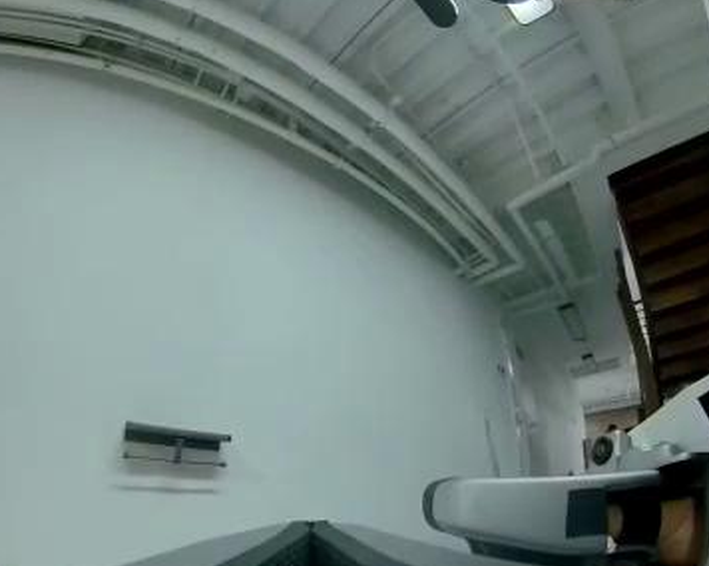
Operator: Estimate depth: pixel <114, 497>. Report lengths in cm. A rough figure will do. Format: JSON
Robot: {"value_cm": 47}
Operator: From the camera's point of view, which is nearer: pixel <237, 291> or pixel <345, 108>? Format: JSON
Robot: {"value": "pixel <237, 291>"}
Operator: which one is more distant pixel <558, 357> or pixel <289, 489>
Format: JSON
Robot: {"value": "pixel <558, 357>"}
Operator: Tell me how far into the scene pixel <188, 497> sits, measured from the camera. Report lengths in cm. A rough figure will do. Format: JSON
Robot: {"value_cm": 60}
Operator: Check: pixel <176, 116> nearer than 56 cm to camera? Format: JSON
Robot: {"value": false}
Operator: How distant is pixel <558, 357> from pixel <176, 116>? Report lengths in cm. A rough figure will do. Format: JSON
Robot: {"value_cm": 476}
